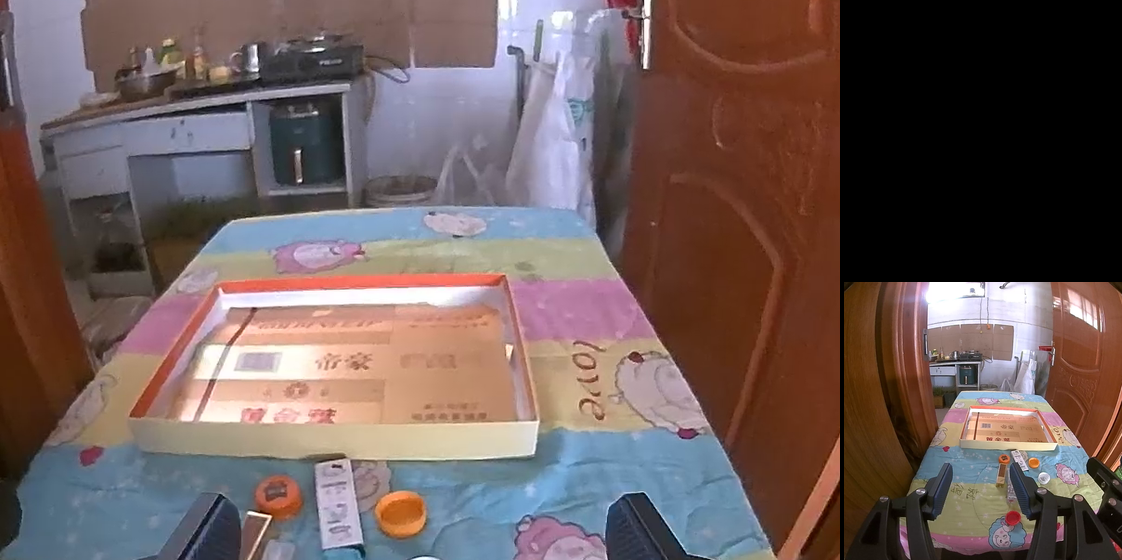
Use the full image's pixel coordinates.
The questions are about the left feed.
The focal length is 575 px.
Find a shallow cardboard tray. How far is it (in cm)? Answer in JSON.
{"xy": [336, 441], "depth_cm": 38.4}
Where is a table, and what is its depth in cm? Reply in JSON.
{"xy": [634, 362], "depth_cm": 48.5}
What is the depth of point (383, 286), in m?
0.57
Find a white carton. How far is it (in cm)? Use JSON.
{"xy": [339, 506], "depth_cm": 34.3}
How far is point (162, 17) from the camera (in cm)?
194.5
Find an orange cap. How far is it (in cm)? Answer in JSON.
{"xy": [402, 513], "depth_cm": 34.1}
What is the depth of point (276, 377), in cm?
47.0
